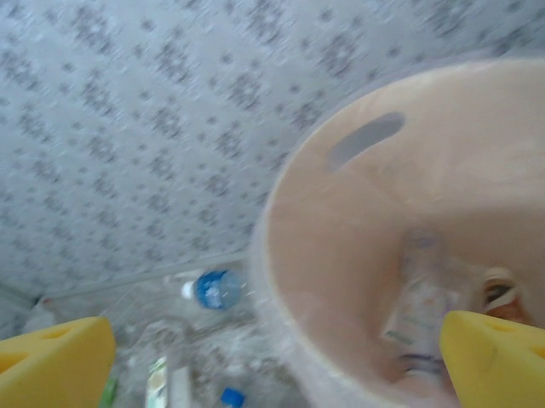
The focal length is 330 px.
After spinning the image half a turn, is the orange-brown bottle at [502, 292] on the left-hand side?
yes
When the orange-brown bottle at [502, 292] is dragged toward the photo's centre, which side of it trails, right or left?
right
